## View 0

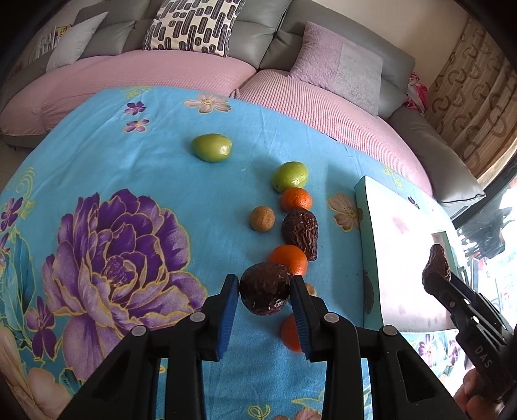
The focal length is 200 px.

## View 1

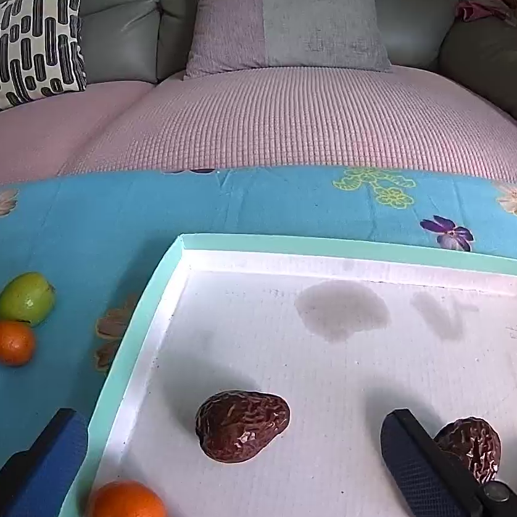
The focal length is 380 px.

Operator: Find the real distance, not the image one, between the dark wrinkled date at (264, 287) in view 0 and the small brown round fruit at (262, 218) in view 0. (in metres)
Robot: About 0.089 m, straight-line.
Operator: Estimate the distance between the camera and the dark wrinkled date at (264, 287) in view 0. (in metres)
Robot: That's 0.114 m.
